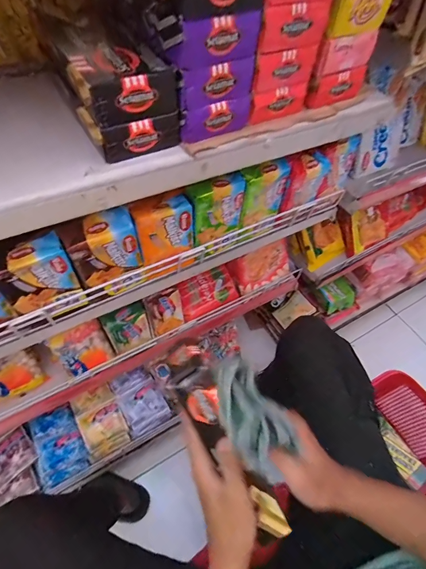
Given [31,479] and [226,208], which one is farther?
[31,479]

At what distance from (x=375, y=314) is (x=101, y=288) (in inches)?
45.15

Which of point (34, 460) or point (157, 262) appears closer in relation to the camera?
point (157, 262)

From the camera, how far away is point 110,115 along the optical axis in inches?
11.31

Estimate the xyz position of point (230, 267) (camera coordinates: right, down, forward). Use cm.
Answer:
(3.9, -3.8, 72.5)

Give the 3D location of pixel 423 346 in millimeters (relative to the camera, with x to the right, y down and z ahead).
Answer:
(780, 228, 1189)

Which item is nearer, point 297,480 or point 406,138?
point 297,480

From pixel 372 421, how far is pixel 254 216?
387 mm

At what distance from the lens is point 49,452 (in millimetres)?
712

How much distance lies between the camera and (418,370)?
3.906 feet

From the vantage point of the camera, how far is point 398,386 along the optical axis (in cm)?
89.6

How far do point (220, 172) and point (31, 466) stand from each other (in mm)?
750

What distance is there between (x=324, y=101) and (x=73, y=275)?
1.247 feet

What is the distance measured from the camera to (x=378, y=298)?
106.1 cm

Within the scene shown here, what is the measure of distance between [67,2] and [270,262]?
0.559 metres

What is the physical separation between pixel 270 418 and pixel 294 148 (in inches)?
12.29

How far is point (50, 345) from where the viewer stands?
0.552 meters

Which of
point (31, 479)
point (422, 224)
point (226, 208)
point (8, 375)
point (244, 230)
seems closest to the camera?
point (226, 208)

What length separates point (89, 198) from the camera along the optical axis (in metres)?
0.308

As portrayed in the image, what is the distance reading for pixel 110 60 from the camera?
0.960 feet

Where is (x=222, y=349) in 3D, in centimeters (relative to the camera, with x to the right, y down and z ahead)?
(2.7, 18.1, 90.3)

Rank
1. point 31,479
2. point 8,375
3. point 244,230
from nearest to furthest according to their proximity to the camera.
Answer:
point 244,230 < point 8,375 < point 31,479

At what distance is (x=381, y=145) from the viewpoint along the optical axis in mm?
644
